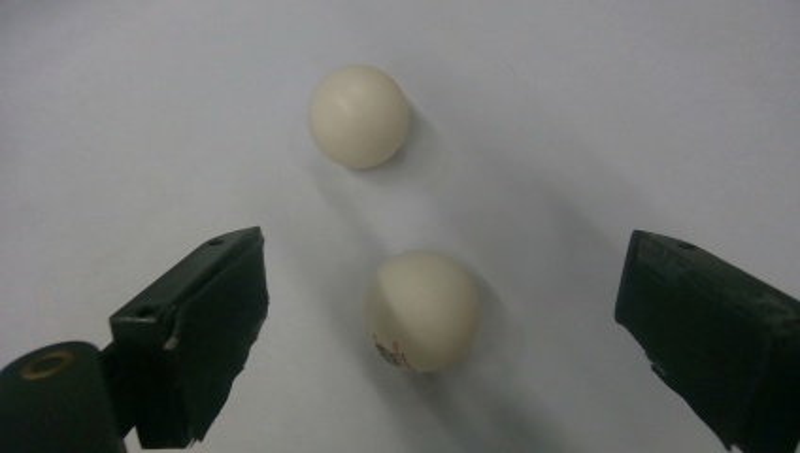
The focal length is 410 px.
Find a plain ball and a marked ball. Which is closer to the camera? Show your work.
Plain ball: pixel (361, 116), depth ≈ 14.6 cm
Marked ball: pixel (421, 312), depth ≈ 12.3 cm
Comparison: 12.3 < 14.6
Answer: marked ball
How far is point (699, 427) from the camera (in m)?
0.143
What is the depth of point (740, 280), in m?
0.069
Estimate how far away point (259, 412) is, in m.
0.149
